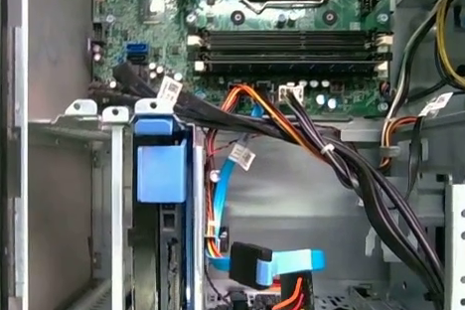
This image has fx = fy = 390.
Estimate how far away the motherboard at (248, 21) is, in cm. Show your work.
Real size ~ 24.2 cm
Edges: (93, 21), (389, 21)
Size in pixels = 389 - 93 = 296 px
Depth = focal length * real size / size in pixels = 390 * 24.2 / 296 = 31.9 cm
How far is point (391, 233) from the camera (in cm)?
21.5
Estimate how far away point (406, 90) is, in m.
0.313
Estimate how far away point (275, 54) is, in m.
0.319
